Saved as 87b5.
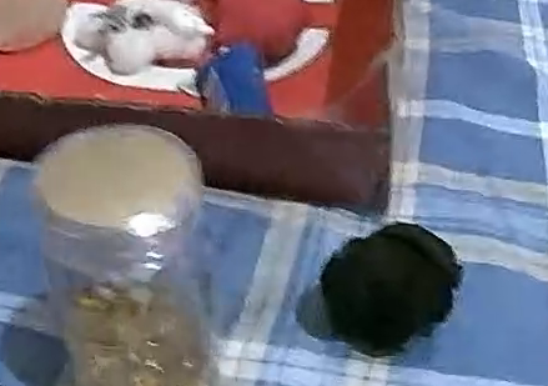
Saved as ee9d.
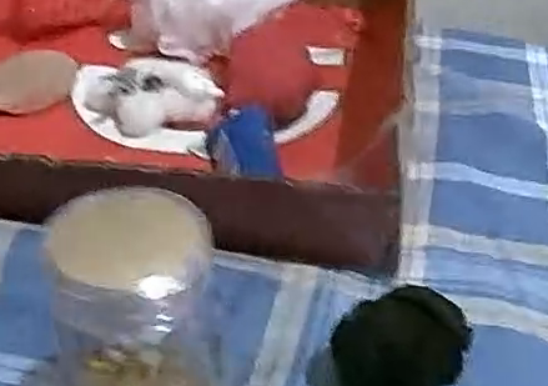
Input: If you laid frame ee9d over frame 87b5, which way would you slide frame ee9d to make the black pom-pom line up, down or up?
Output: up
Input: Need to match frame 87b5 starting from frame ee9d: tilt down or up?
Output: down
